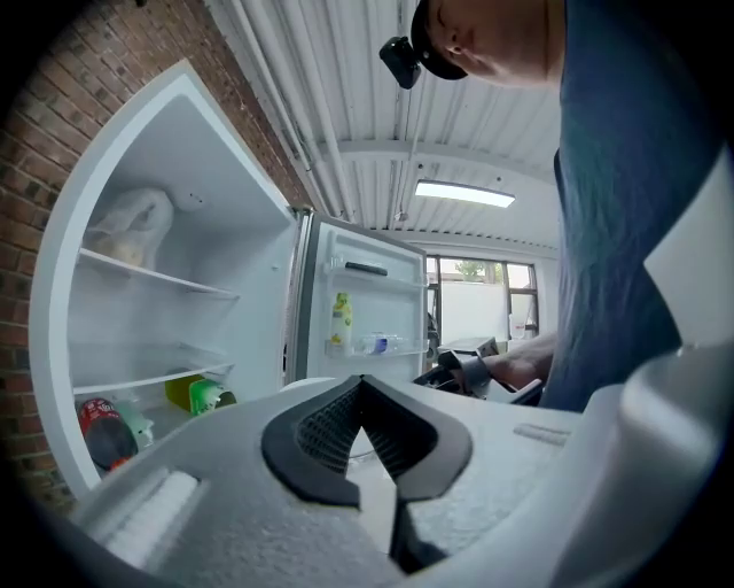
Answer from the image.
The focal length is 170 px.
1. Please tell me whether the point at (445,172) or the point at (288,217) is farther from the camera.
point at (445,172)
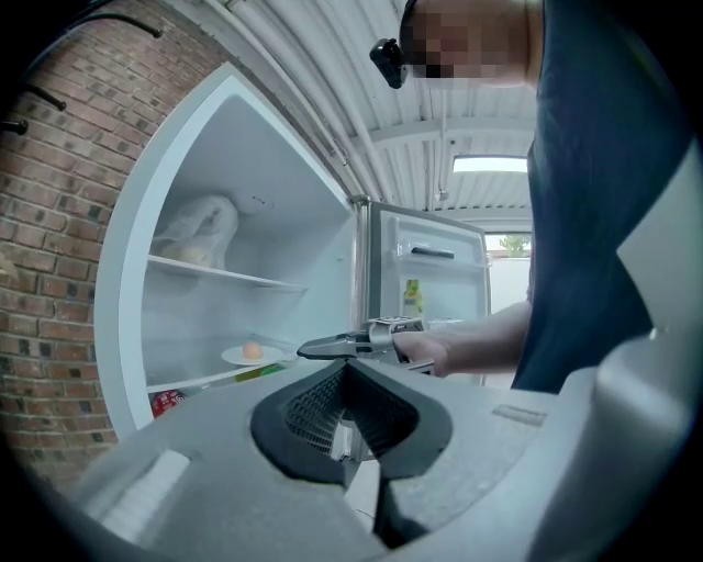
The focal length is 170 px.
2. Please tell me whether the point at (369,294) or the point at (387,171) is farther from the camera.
point at (387,171)
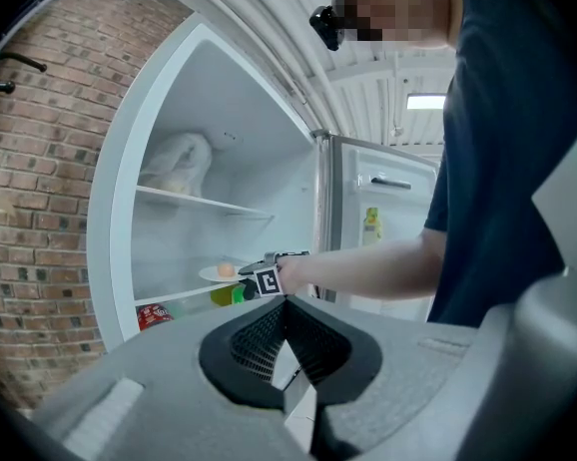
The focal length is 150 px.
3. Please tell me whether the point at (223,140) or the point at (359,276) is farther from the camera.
point at (223,140)
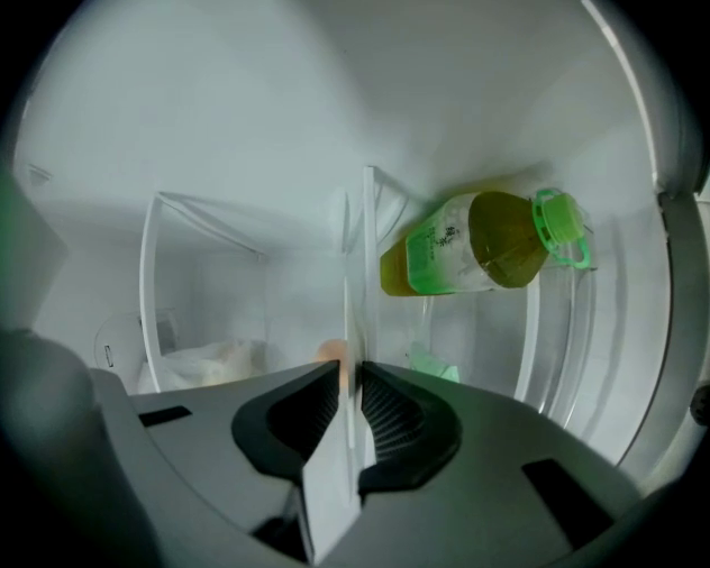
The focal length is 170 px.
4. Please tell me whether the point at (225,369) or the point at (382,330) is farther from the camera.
point at (382,330)
